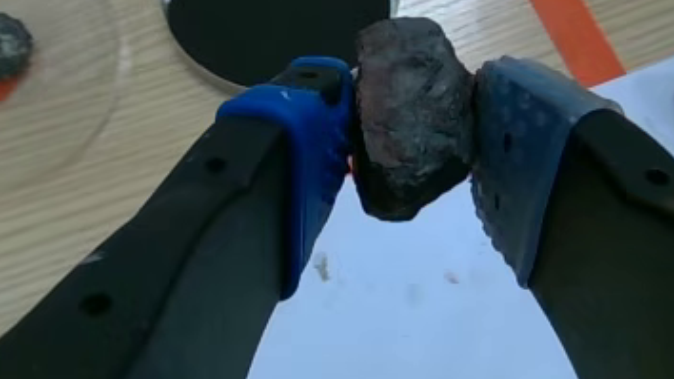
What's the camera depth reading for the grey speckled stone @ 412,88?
136 millimeters

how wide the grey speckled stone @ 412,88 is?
21 millimeters

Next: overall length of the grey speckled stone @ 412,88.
37 millimeters

